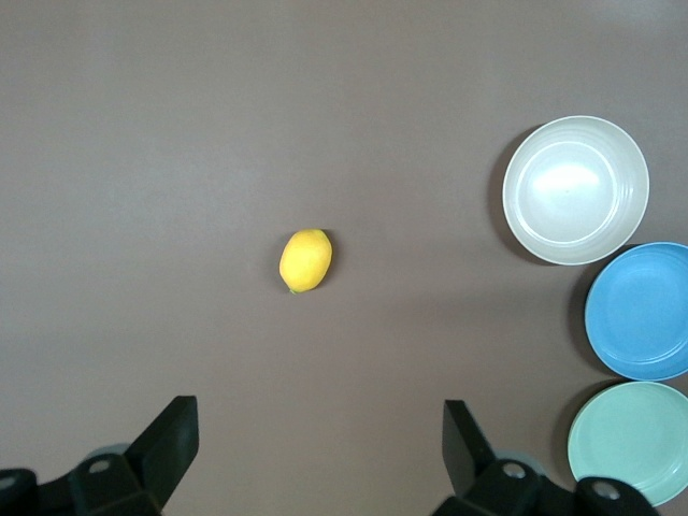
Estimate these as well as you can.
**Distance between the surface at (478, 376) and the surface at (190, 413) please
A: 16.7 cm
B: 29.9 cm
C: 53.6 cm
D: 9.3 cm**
C

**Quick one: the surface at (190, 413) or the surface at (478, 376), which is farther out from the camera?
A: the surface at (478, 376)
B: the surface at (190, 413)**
A

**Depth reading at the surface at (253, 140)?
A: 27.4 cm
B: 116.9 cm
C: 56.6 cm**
C

